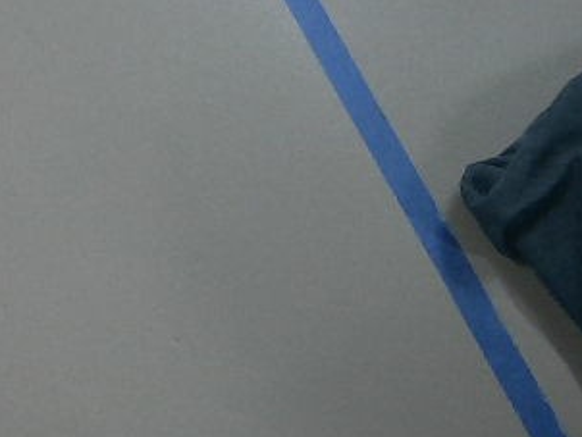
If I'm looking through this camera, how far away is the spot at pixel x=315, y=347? It's about 249 mm away.
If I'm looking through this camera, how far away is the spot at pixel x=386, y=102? It's about 271 mm away.
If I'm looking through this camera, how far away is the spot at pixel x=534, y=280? It's about 265 mm away.
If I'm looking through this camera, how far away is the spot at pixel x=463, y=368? It's about 254 mm away.
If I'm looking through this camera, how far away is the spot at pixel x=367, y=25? It's about 277 mm away.
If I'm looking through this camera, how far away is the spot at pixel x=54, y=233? It's about 245 mm away.
